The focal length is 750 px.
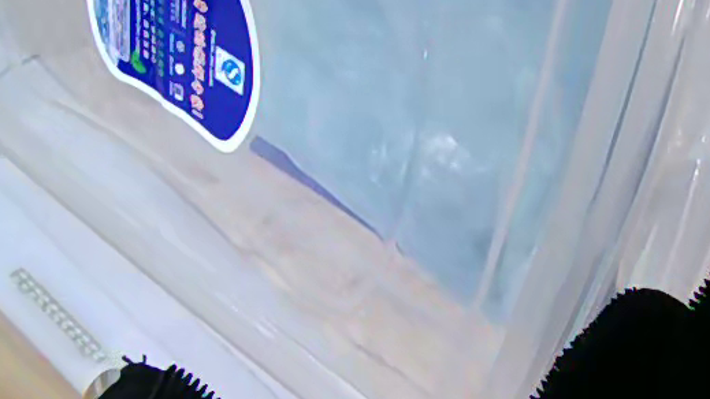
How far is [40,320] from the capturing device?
0.48 meters

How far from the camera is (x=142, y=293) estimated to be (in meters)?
0.50

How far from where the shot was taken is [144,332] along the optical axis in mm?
484

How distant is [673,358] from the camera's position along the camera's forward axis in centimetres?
10.2
